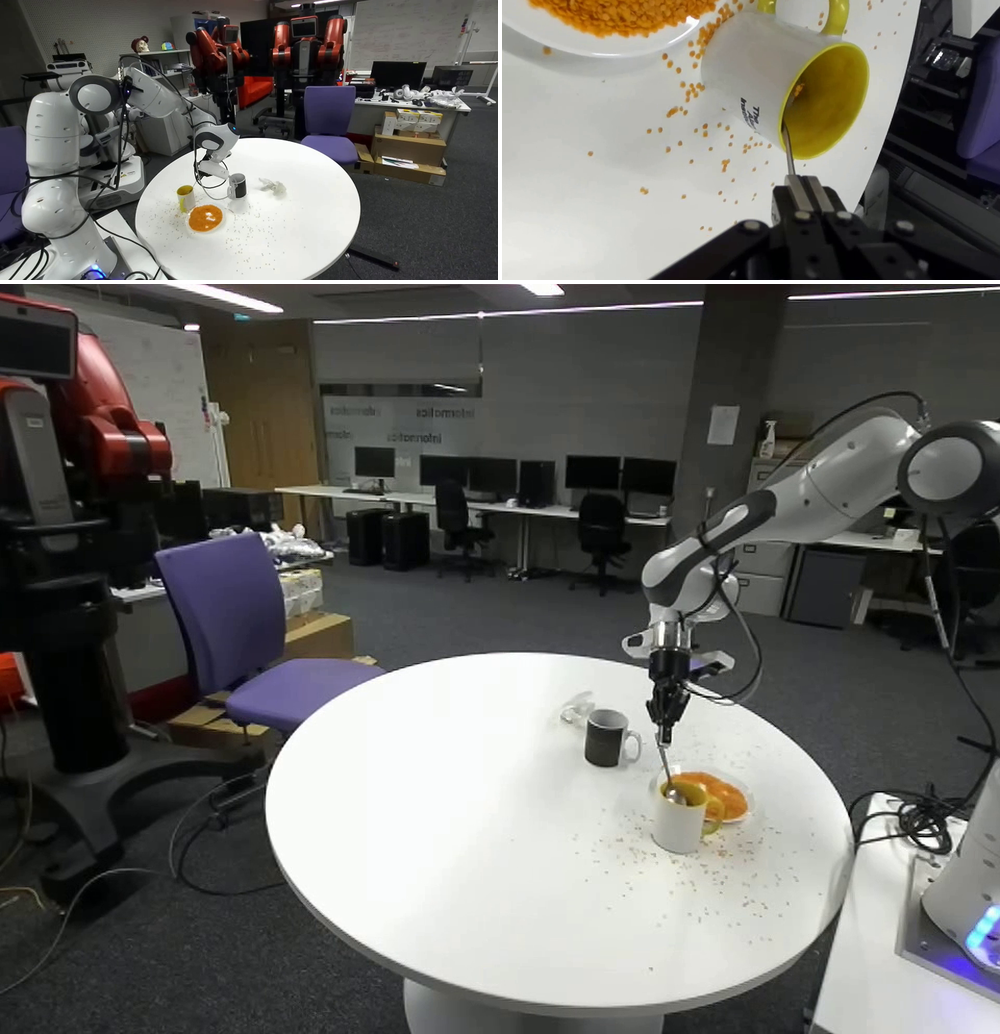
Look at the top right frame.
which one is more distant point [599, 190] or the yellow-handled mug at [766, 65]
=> point [599, 190]
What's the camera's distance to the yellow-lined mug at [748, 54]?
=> approximately 24.1 cm
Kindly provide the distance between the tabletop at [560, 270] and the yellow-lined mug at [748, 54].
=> approximately 22.5 cm
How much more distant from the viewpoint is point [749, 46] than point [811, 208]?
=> approximately 10.4 cm
